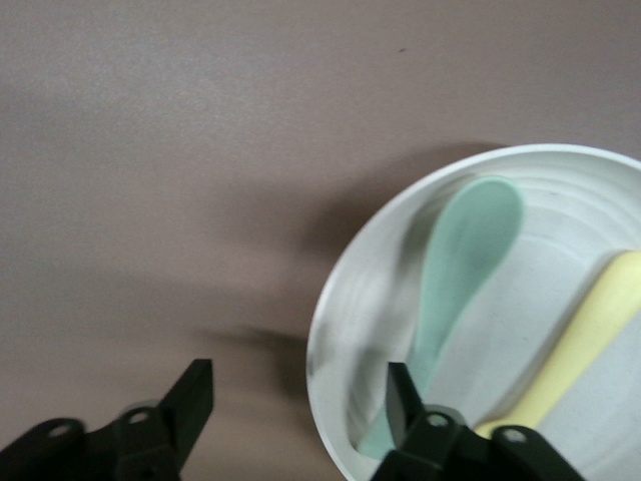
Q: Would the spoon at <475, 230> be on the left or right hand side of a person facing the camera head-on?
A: Left
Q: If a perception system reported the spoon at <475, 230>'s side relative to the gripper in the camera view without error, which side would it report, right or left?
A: Right
